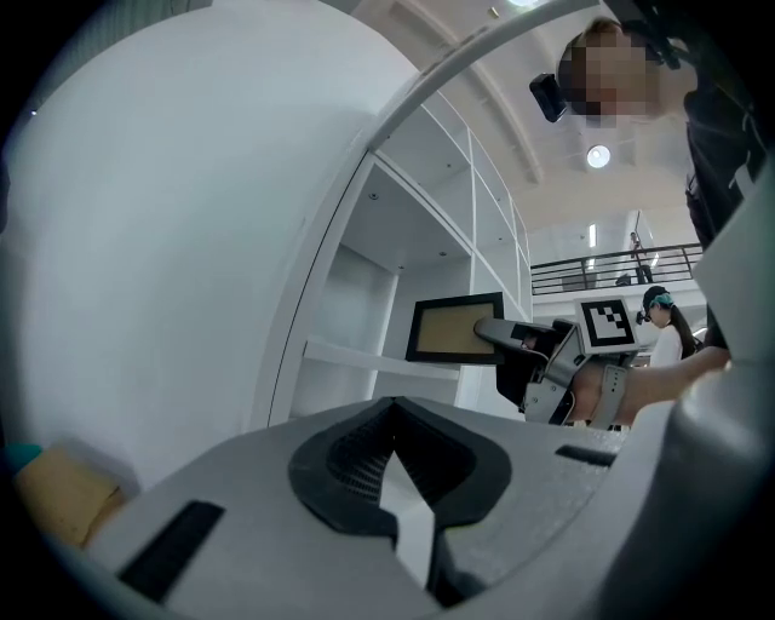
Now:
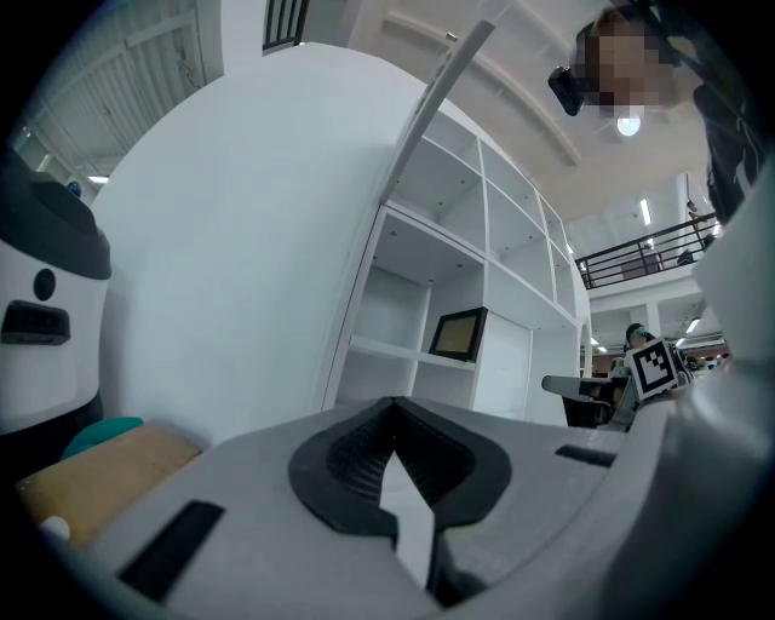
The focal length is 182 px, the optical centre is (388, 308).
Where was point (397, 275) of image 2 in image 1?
[362, 257]
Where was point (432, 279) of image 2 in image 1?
[403, 266]
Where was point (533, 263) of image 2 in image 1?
[502, 264]
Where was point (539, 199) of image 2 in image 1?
[511, 204]
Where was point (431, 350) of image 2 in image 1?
[408, 352]
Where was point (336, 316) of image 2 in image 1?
[280, 306]
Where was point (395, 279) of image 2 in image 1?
[359, 261]
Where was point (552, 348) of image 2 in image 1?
hidden
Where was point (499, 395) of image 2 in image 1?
hidden
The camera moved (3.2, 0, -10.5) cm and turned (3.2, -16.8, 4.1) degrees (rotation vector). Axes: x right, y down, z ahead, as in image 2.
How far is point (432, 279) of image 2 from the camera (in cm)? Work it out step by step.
Match in image 1: (403, 266)
Lens distortion: small
Without the rotation = (403, 266) rotated by (-3.2, 16.8, -4.1) degrees = (456, 271)
Parallax in x = 456 − 432 = 24 px
Pixels from centre = 456 − 388 = 68 px
Depth = (focal length × move right − pixels from centre × move ahead) / parallax = (182 × 3.2 − 68 × (-10.5)) / 24 = (582.4 − (-714)) / 24 = 1296.4 / 24 = 54.0 cm
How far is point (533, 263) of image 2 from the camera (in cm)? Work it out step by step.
Match in image 1: (502, 264)
Lens distortion: too large to triangulate
Depth ≈ 64.4 cm
